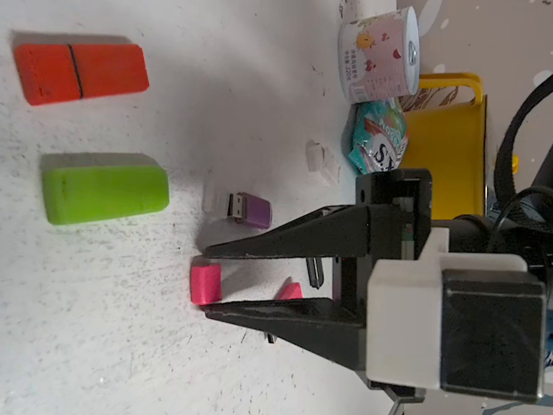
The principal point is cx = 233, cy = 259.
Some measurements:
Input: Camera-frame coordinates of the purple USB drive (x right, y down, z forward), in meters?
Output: [0.008, -0.026, 0.258]
